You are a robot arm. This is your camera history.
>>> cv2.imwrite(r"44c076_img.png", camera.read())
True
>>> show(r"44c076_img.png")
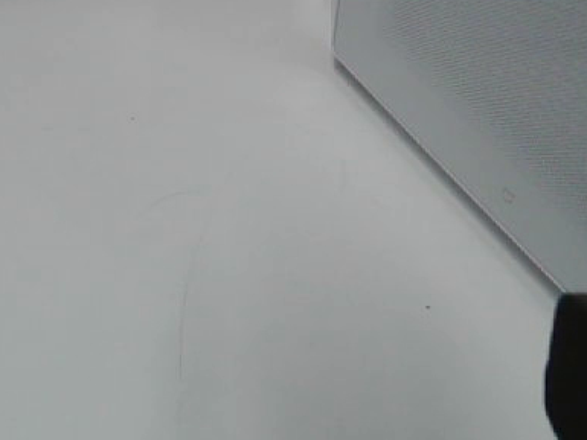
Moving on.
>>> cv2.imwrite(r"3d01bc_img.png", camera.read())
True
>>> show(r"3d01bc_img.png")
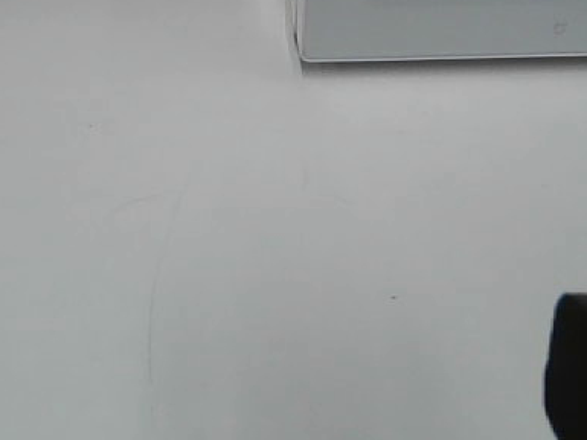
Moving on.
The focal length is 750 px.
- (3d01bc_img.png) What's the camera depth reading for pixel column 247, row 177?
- 47.7 cm
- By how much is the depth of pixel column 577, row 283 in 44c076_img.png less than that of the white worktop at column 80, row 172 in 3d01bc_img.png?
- 6.2 cm
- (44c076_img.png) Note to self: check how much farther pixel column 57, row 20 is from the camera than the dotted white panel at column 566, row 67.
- 21.3 cm
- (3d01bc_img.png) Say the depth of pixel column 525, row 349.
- 40.9 cm
